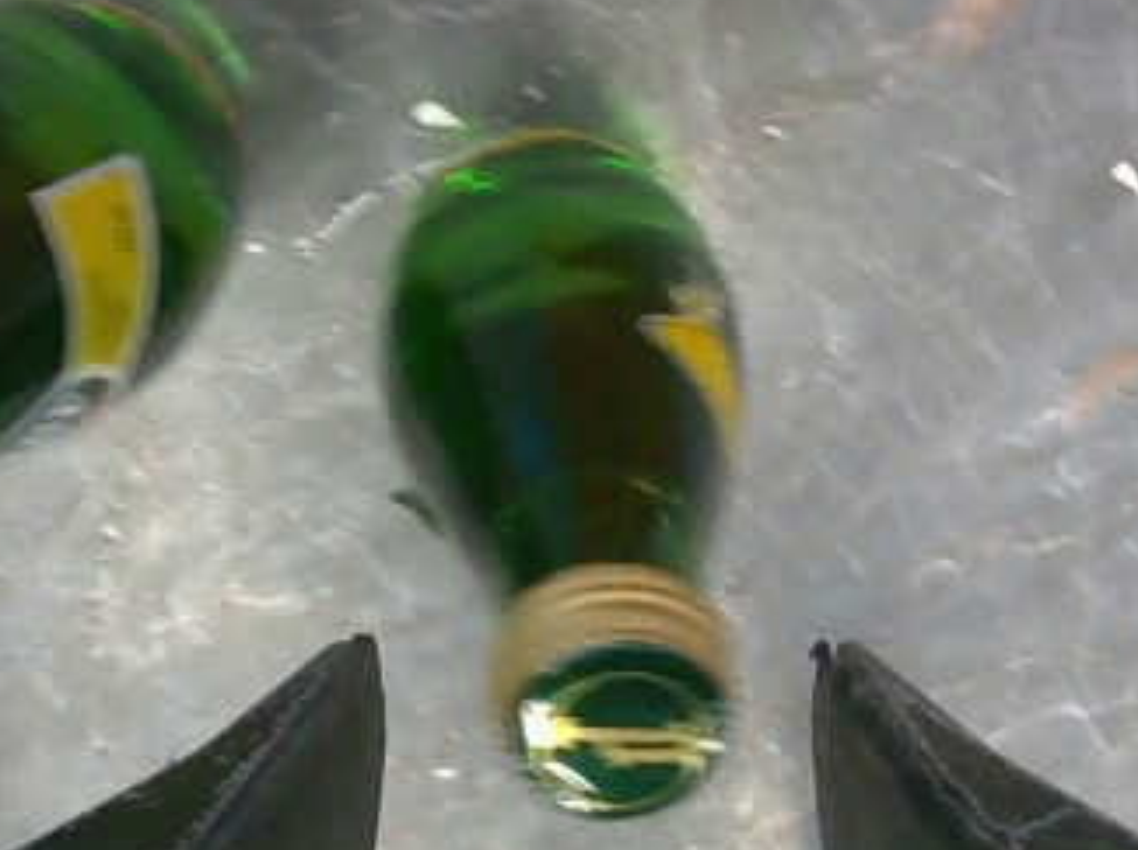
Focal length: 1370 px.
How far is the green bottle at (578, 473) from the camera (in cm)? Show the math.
Actual size: about 4.8 cm
Edge pixels: (418, 473), (726, 473)
Size in pixels = 726 - 418 = 308 px
Depth = focal length * actual size / size in pixels = 1370 * 4.8 / 308 = 21.4 cm
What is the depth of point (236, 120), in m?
0.295
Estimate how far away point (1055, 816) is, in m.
0.097
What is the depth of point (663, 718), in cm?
14.9
